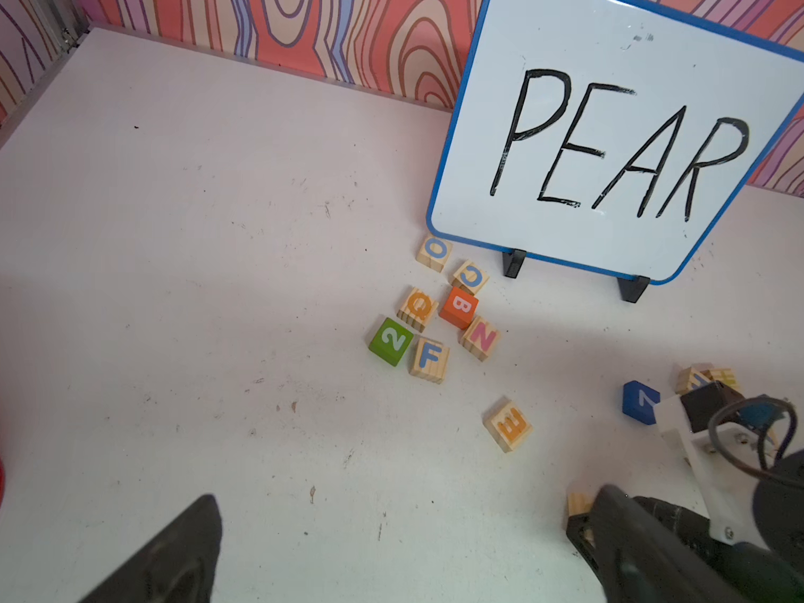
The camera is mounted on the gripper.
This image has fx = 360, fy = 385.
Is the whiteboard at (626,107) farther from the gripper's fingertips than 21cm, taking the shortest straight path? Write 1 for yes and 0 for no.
1

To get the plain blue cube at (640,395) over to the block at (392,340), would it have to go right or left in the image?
left

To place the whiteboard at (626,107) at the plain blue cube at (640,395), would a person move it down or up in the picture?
down

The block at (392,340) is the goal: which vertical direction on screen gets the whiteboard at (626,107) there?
down

